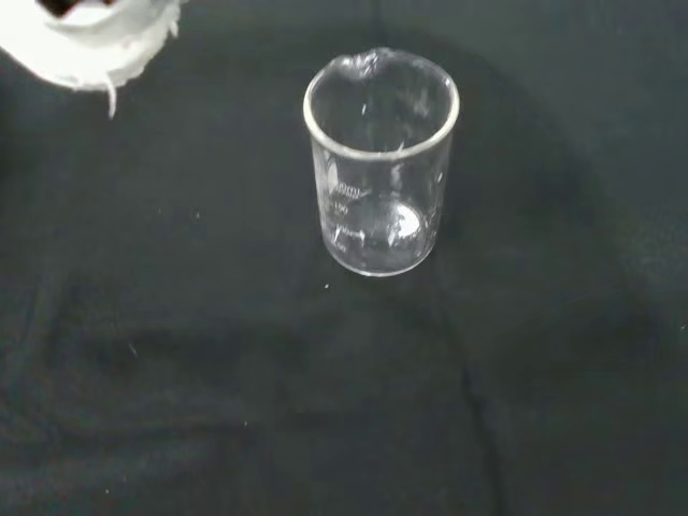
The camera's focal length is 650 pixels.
Depth of the spot at pixel x=586, y=491 from the viewer? In inches, please.
The depth of the spot at pixel x=586, y=491 is 11.2 in.
Check whether the spot at pixel x=132, y=167 lies at a greater depth than the spot at pixel x=561, y=393.
yes
Tell me how far into the scene the spot at pixel x=258, y=395 sits, measured from the camera. In inches, please.
From the lens, the spot at pixel x=258, y=395 is about 12.3 in away.
is the spot at pixel x=202, y=287 further away than 18 in from cam
no
distance from the spot at pixel x=586, y=491 to the spot at pixel x=202, y=287? In inches, please.
The segment joining the spot at pixel x=586, y=491 and the spot at pixel x=202, y=287 has a length of 8.2 in.
distance from camera to the spot at pixel x=544, y=317? In inches, please.
The camera is separated from the spot at pixel x=544, y=317 by 13.1 in.
